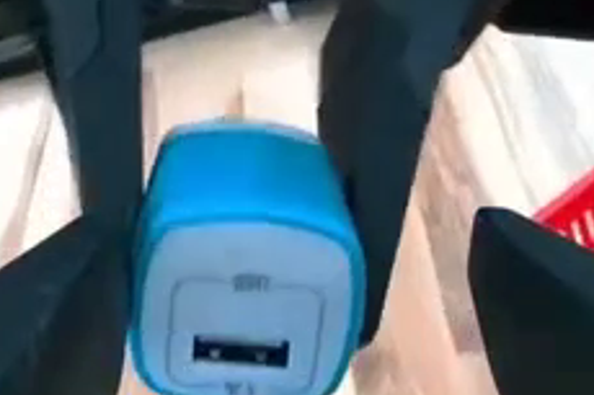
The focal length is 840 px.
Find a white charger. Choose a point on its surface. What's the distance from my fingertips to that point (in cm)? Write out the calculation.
Where the fingertips would meet: pixel (306, 240), depth: about 10.9 cm
White charger: pixel (251, 249), depth: about 10.1 cm
Forward = object depth - fingertip depth = 10.1 - 10.9 = -0.8 cm
Right of the fingertips: about -0.7 cm
Down from the fingertips: about 0.0 cm
Total distance = sqrt(forward^2 + right^2 + down^2) = sqrt((-0.8)^2 + (-0.7)^2 + 0.0^2) = 1.1 cm
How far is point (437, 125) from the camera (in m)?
0.444
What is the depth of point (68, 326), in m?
0.077
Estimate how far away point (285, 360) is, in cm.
10.7
